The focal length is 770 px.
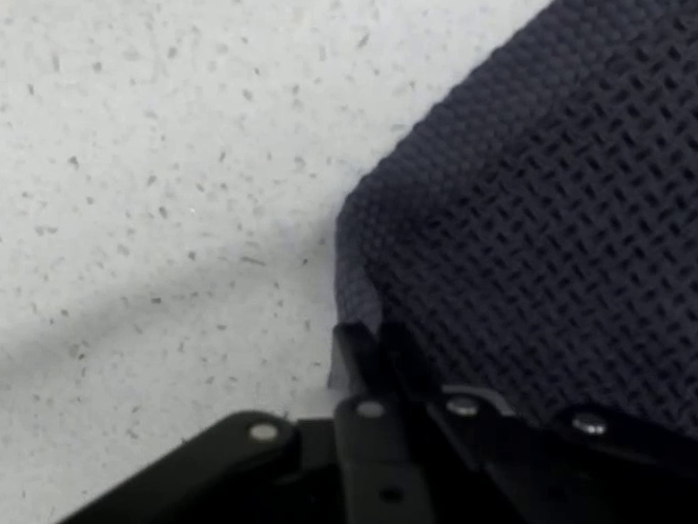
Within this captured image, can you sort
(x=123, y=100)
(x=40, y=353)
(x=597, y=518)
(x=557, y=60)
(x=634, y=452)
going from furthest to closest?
(x=40, y=353) → (x=123, y=100) → (x=557, y=60) → (x=634, y=452) → (x=597, y=518)

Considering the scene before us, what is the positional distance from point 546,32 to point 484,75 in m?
0.014

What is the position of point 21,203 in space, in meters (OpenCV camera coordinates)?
(-0.091, -0.016, 0.204)

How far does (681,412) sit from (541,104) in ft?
0.247

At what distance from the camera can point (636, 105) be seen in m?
0.168

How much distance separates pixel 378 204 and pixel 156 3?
72 mm

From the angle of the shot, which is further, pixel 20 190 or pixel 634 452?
pixel 20 190

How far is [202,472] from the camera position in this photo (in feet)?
0.348

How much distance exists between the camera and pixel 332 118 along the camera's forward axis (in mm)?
181

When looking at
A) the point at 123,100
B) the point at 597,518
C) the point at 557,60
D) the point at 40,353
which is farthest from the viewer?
the point at 40,353

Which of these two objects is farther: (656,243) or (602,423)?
(656,243)

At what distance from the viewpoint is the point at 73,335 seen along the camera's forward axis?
0.695 ft

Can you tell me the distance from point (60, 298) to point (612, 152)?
14.5 centimetres

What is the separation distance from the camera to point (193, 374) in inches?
8.14

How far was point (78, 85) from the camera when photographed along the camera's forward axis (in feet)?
0.628

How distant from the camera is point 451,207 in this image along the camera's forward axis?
0.585 feet

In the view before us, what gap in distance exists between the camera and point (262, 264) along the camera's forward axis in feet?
0.637

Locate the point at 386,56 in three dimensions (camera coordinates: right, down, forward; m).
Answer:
(0.008, -0.045, 0.175)

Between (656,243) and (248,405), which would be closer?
(656,243)

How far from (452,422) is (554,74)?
82mm

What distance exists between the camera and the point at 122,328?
0.208 m

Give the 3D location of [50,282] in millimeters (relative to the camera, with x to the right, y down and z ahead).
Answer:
(-85, 6, 209)

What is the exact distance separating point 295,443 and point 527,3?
105 mm
